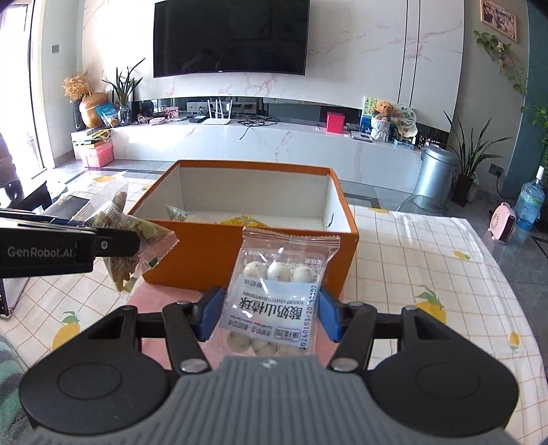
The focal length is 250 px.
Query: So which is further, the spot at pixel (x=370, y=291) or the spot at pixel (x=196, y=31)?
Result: the spot at pixel (x=196, y=31)
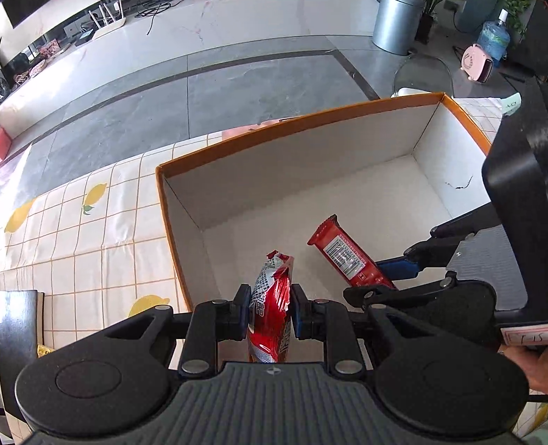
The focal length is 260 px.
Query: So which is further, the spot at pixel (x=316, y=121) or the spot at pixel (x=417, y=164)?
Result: the spot at pixel (x=417, y=164)
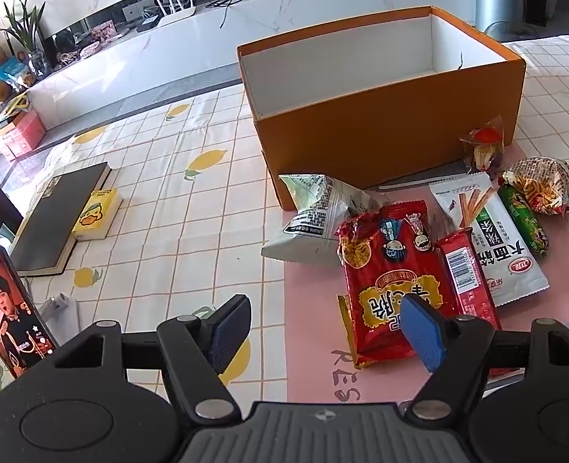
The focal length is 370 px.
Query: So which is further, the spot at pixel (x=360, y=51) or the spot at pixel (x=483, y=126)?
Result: the spot at pixel (x=360, y=51)
